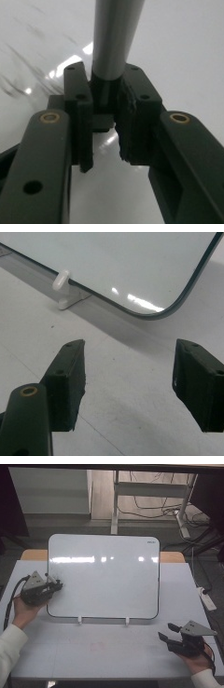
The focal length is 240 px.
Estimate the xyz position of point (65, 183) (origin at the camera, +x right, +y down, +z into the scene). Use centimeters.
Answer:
(-1.1, 1.7, 5.6)

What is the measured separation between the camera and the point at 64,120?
0.254 feet

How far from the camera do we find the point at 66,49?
11.9 cm

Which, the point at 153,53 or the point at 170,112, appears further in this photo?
the point at 153,53

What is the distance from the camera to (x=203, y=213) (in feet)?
0.185

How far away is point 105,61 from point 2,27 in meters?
0.057

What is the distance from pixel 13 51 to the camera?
10.8cm

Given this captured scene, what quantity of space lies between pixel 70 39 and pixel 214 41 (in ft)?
0.340

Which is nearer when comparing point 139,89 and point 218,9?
point 139,89

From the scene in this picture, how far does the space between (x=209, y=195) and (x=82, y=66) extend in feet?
0.244

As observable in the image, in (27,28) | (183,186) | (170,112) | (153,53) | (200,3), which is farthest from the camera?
(200,3)

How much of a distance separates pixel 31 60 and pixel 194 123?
0.254 feet

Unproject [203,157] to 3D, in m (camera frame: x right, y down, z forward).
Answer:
(0.024, 0.012, 0.067)

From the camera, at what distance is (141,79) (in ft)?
0.327

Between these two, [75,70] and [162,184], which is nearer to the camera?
[162,184]

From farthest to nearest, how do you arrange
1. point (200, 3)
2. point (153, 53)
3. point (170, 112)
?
point (200, 3)
point (153, 53)
point (170, 112)

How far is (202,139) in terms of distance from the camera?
74mm

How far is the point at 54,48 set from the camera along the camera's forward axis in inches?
4.64

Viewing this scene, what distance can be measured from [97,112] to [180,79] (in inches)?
2.71

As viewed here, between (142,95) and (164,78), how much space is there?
62 millimetres

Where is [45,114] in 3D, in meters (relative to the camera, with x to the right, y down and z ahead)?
(-0.023, 0.001, 0.080)

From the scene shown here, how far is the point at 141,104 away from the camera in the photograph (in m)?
0.086

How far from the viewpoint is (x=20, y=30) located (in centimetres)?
11.1
